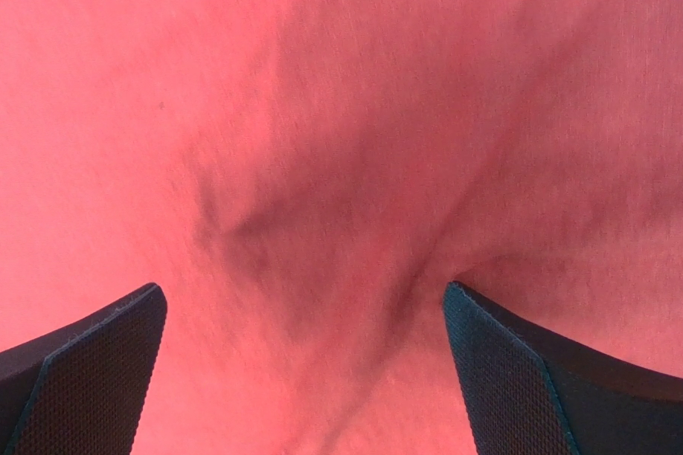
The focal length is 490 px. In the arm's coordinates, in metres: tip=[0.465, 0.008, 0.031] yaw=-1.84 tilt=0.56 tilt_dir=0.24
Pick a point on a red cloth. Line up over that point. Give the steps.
Red cloth: pixel (293, 137)
Going straight down, the gripper lands at: (320, 272)
Error right in the image ≈ -0.007 m
Error up in the image ≈ 0.046 m
Image right, in the arm's axes = (cos(yaw), sin(yaw)) = (cos(-1.84), sin(-1.84)) = (-0.266, -0.964)
Image up, in the arm's axes = (-sin(yaw), cos(yaw)) = (0.964, -0.266)
Move = error right × image right + error up × image up = -0.007 × (-0.266, -0.964) + 0.046 × (0.964, -0.266) = (0.046, -0.005) m
Goal = tip + move = (0.465, 0.008) + (0.046, -0.005) = (0.511, 0.003) m
Distance to move = √(0.046² + (-0.005)²) = 0.046 m
Lined up before the move (within 0.02 m)? 0.046 ≥ 0.02, so no
